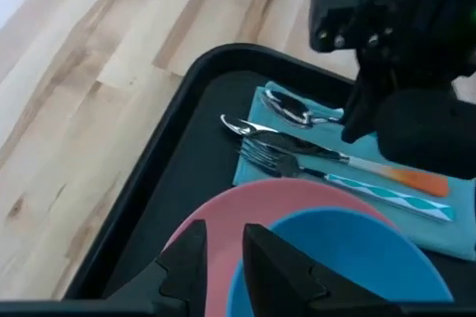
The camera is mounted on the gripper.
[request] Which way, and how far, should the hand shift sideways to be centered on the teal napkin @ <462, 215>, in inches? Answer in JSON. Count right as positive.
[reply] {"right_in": 9.7}
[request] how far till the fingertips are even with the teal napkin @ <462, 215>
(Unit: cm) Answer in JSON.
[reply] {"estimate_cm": 18.0}
